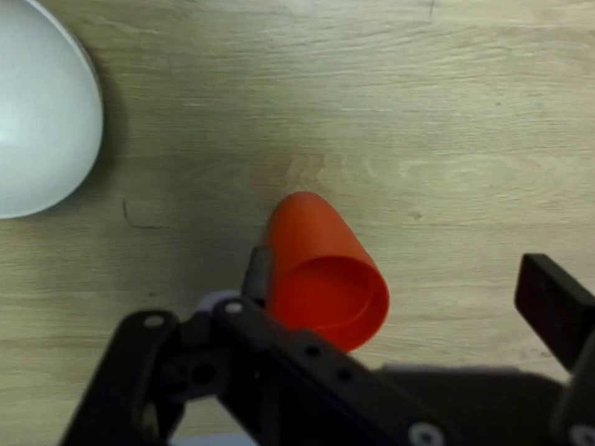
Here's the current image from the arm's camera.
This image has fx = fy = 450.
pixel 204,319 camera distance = 11.8 centimeters
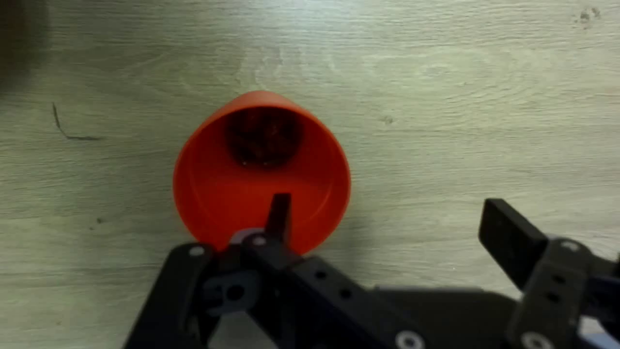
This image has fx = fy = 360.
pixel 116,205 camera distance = 29.3 centimeters
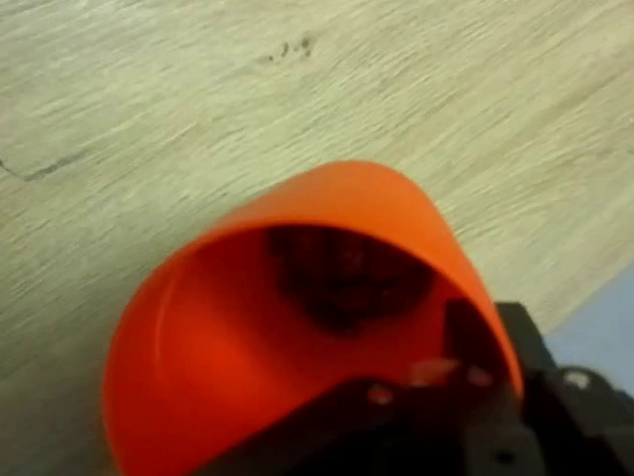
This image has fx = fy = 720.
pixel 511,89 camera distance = 39.0 centimeters
